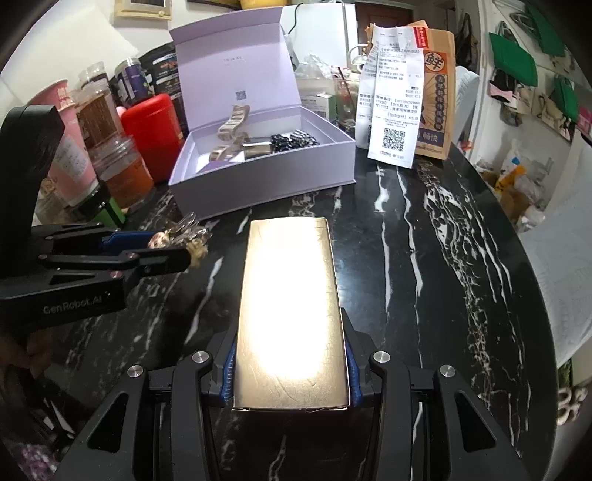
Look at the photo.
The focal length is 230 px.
Based on this photo, what's the distance between the lilac gift box at (247,66) and the gold box at (291,345)?
about 47.5 centimetres

camera to the lilac gift box at (247,66) distance pls
about 32.8 centimetres

Compared to 7.4 centimetres, is the gold box at (291,345) wider?
no

